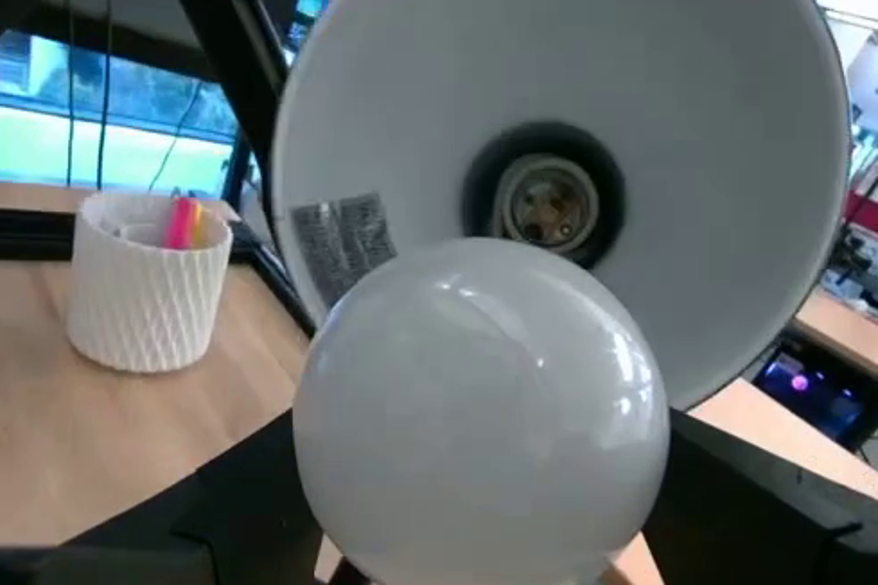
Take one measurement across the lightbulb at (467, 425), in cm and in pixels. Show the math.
Real size ≈ 5.3 cm
Edge pixels: (293, 425), (668, 425)
Size in the image = 668 - 293 = 375 px
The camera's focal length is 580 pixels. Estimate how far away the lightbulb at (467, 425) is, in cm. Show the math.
Depth = focal length × real size / size in the image = 580 × 5.3 / 375 = 8.2 cm
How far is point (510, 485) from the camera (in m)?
0.07
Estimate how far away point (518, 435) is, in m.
0.07
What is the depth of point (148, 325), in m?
0.47
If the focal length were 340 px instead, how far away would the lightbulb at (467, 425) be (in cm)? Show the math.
Depth = focal length × real size / size in the image = 340 × 5.3 / 375 = 4.8 cm
